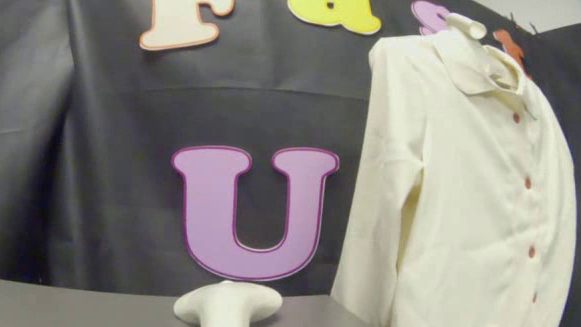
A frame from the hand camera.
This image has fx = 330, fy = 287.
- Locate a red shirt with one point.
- I can't tell, because I don't see any red shirt.
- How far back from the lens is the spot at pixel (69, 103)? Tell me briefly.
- About 0.502 metres from the camera.
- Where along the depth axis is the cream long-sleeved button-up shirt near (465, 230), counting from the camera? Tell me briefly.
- The depth is 0.306 metres.
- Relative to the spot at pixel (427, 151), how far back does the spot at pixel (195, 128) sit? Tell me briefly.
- Something like 0.285 metres.
